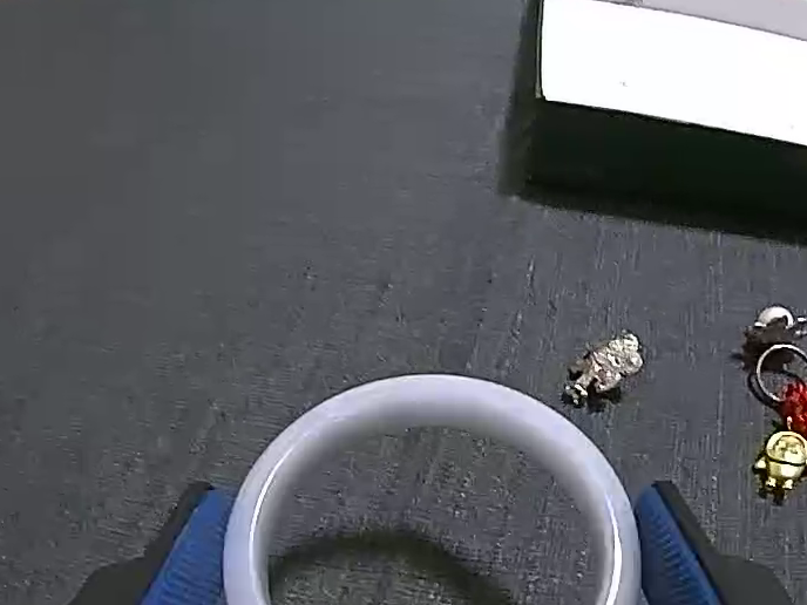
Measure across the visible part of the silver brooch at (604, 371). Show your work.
Actual span ≈ 2.3 cm
Opposite edges: (565, 393), (640, 351)
Apparent span = √((640 - 565)² + (393 - 351)²) = 86 px
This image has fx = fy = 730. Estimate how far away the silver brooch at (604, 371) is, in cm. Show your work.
Distance = focal length × actual span / apparent span = 730 × 2.3 / 86 = 19.5 cm
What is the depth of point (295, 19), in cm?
35.9
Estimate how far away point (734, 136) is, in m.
0.22
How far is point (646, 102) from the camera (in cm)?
30.2
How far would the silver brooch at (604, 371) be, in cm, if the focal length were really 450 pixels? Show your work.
Distance = focal length × actual span / apparent span = 450 × 2.3 / 86 = 12.0 cm
